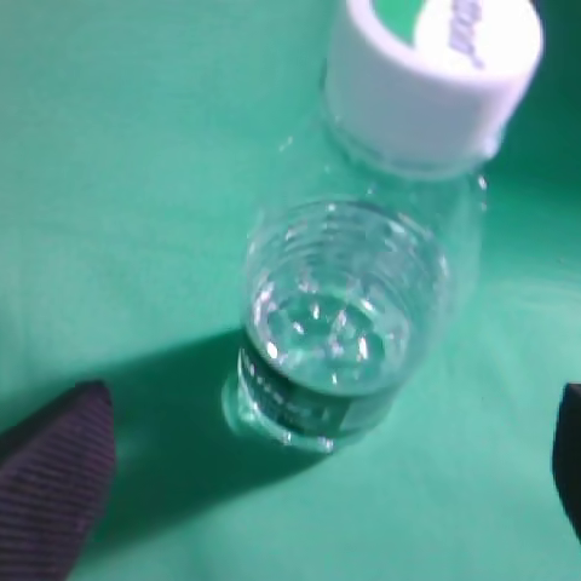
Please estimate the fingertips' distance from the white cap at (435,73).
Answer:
2.9 inches
